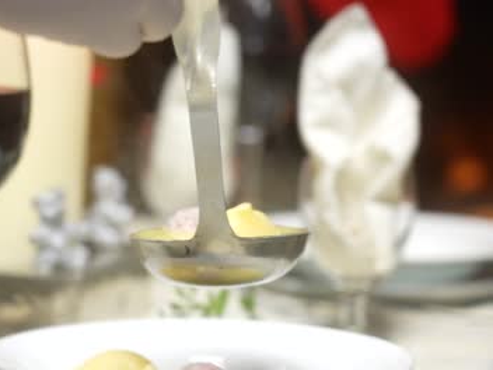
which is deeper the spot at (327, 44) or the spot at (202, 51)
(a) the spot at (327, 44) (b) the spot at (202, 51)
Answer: a
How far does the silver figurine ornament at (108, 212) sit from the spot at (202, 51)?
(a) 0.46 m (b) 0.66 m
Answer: a
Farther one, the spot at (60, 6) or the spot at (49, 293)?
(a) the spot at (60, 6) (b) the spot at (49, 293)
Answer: b
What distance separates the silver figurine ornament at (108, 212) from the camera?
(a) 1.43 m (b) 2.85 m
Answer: a
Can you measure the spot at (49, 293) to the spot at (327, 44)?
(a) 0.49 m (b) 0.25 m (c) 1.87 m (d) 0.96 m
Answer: b
